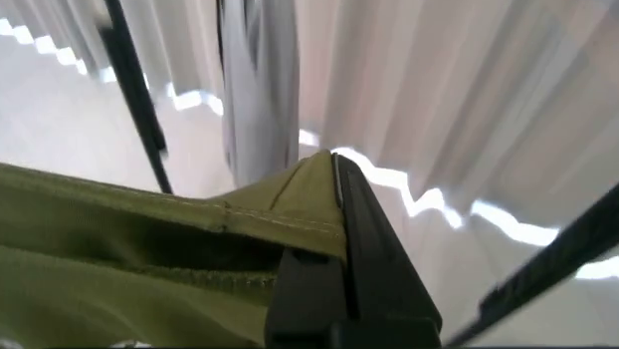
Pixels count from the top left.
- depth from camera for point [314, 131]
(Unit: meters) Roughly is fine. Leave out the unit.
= 1.3
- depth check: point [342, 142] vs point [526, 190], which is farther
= point [342, 142]
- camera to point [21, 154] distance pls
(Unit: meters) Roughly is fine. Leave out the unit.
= 1.2
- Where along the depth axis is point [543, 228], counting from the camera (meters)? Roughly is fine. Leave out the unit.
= 1.1
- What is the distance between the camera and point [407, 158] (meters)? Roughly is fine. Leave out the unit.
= 1.2
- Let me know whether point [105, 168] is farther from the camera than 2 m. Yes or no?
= No
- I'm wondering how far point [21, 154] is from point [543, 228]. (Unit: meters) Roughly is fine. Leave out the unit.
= 2.0
